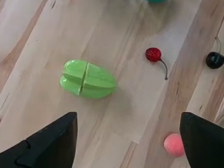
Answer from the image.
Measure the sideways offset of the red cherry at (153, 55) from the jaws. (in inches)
Something like 1.9in to the right.
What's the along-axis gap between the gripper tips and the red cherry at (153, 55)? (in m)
About 0.224m along the axis.
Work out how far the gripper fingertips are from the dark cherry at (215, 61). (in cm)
About 25.7cm.
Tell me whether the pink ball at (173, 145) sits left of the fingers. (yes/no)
No
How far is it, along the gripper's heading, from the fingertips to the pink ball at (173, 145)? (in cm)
16.1cm from the fingertips.
